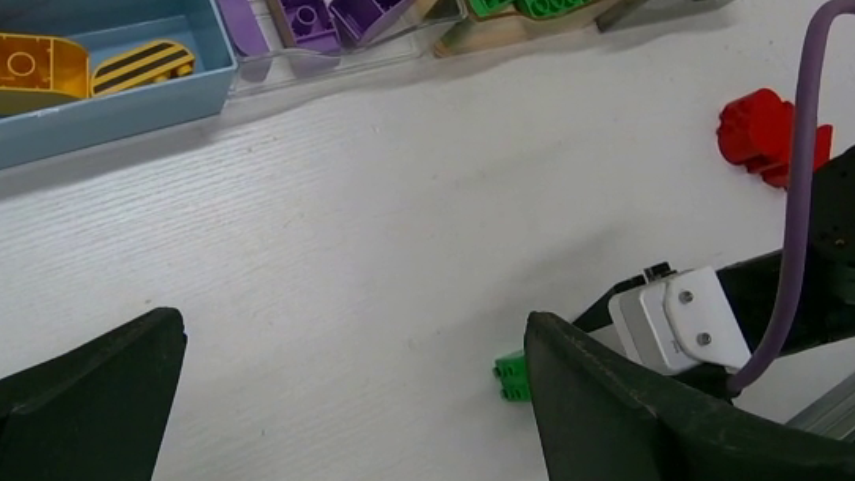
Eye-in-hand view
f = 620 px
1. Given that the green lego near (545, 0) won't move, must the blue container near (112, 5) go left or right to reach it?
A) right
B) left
A
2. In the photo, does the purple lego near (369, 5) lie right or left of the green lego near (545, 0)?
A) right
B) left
B
